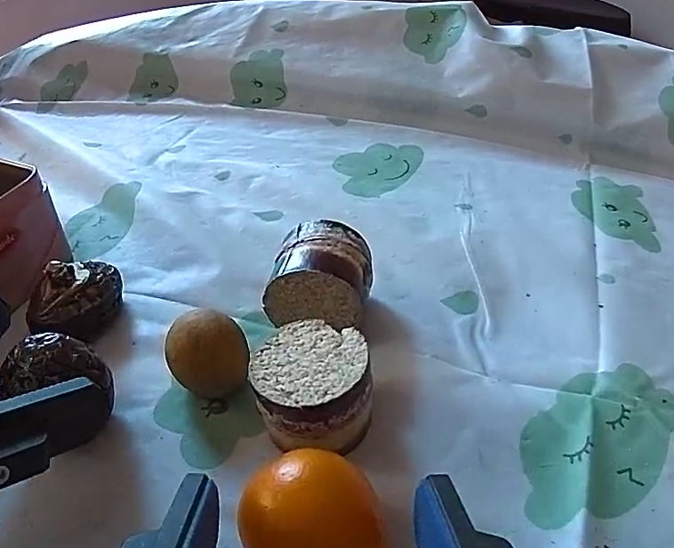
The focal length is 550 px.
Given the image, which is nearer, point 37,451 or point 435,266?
point 37,451

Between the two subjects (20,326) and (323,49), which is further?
(323,49)

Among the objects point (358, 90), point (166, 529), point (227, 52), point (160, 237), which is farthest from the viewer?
point (227, 52)

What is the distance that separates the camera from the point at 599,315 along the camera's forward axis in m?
0.187

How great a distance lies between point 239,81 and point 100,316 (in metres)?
0.233

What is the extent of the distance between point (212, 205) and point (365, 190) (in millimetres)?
74

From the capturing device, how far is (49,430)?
0.116 metres

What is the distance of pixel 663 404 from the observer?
0.152 meters

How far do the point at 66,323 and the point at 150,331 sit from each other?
0.106 ft

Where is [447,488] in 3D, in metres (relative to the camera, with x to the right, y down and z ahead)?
(0.023, 0.043, 0.103)

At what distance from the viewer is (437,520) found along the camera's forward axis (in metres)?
0.095

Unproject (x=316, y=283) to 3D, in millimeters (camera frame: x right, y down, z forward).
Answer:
(-7, 3, 171)

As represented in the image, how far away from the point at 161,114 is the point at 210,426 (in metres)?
0.270

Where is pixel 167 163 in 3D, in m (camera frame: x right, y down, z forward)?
(-0.096, -0.065, 0.299)

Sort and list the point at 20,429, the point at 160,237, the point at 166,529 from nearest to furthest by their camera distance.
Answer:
the point at 166,529
the point at 20,429
the point at 160,237

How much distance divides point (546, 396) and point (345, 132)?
8.39 inches

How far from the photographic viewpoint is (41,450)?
4.20 inches

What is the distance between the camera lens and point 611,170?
0.920ft

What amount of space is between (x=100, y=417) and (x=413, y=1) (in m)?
2.375

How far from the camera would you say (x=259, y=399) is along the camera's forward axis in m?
0.137

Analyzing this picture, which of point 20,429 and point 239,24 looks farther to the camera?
point 239,24

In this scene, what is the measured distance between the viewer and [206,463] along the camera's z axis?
14.9cm

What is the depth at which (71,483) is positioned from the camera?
142mm
